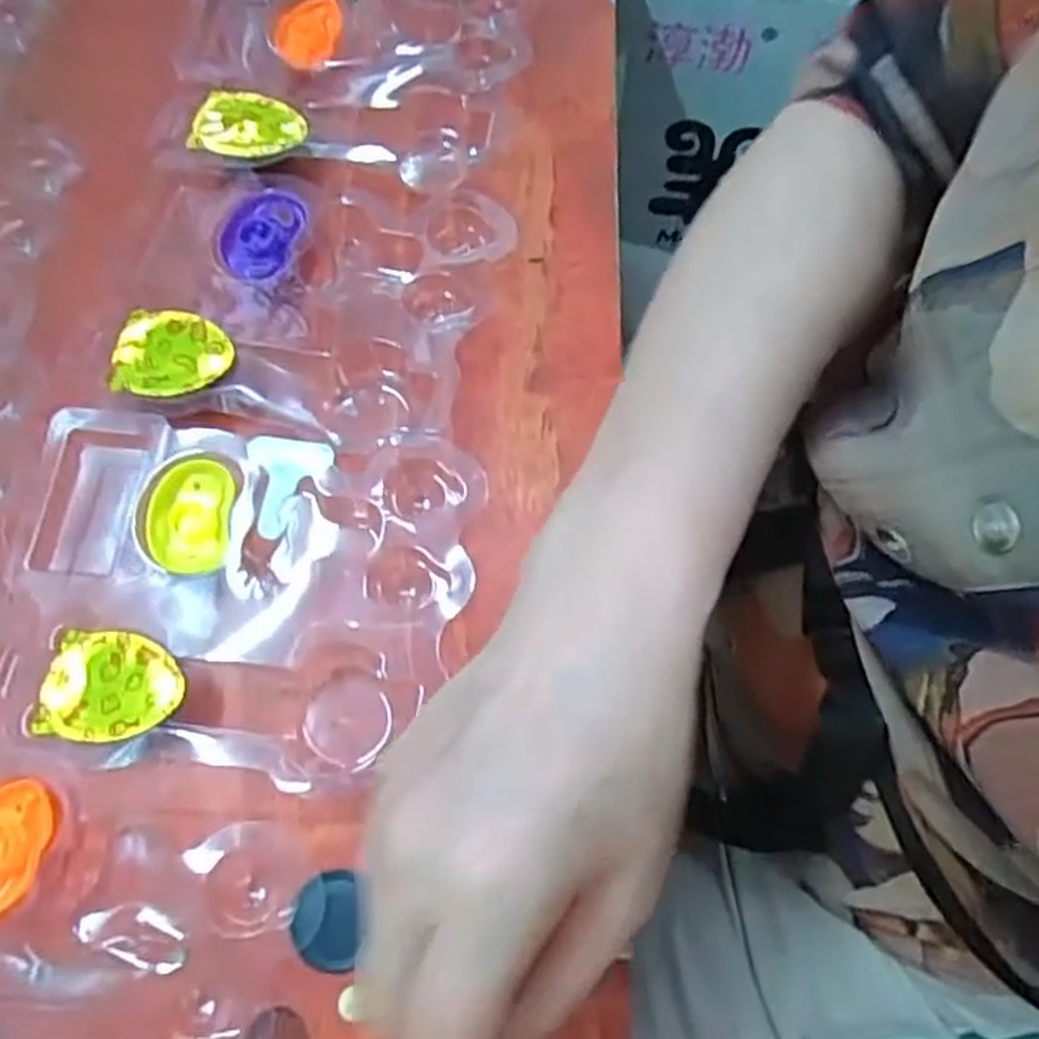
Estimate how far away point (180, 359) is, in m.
0.358
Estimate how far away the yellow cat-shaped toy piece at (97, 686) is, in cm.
31.4
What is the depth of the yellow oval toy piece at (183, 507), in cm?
34.1
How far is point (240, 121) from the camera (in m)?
0.402
